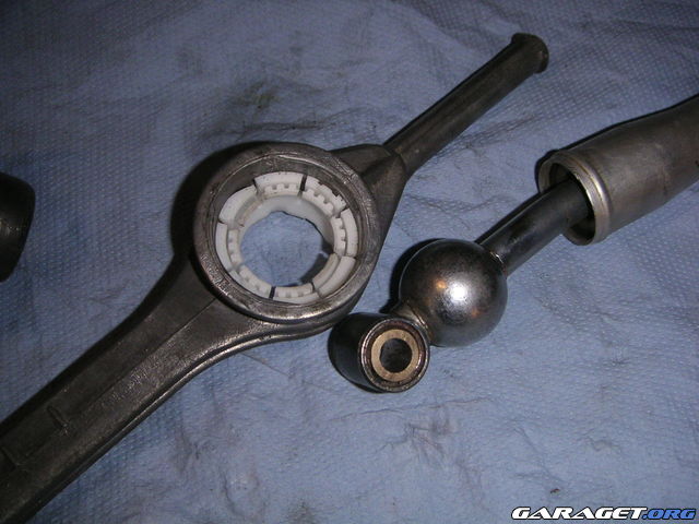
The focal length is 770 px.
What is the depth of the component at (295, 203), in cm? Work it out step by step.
Edges: (214, 237), (359, 237)
Real span ≈ 4.2 cm
Apparent span = 359 - 214 = 145 px
Depth = focal length · real span / apparent span = 770 · 4.2 / 145 = 22.3 cm
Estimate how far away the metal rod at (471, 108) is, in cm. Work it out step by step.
Edges: (399, 159), (542, 41)
Real span ≈ 6.0 cm
Apparent span = √((542 - 399)² + (159 - 41)²) = 185 px
Depth = focal length · real span / apparent span = 770 · 6.0 / 185 = 25.0 cm
